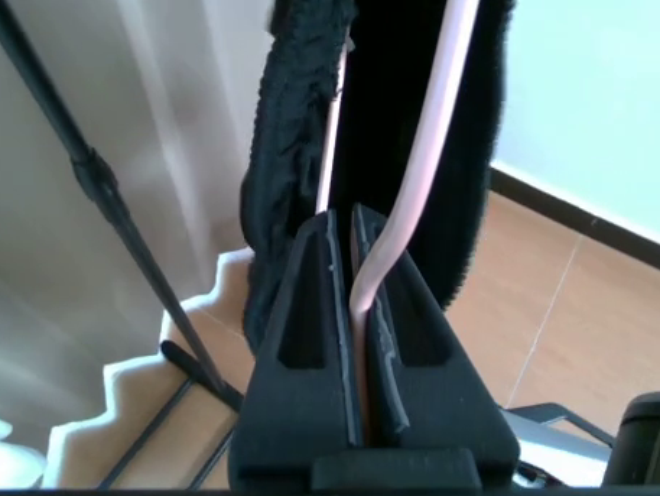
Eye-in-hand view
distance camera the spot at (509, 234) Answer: 1.55 m.
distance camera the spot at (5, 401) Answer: 0.81 m.
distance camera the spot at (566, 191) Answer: 1.52 m.
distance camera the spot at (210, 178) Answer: 1.03 m.
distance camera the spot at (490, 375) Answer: 1.27 m.
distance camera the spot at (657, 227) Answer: 1.44 m.
